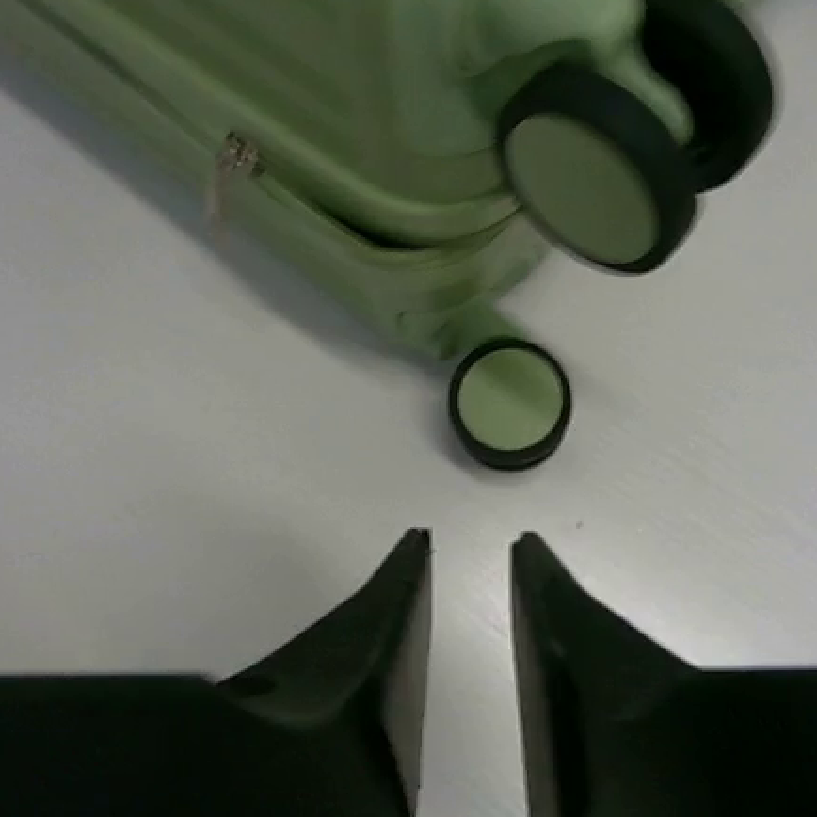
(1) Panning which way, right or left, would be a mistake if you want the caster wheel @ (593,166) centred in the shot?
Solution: left
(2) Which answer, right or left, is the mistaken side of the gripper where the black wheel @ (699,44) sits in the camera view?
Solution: left
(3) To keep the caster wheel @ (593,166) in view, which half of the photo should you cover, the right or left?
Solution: left
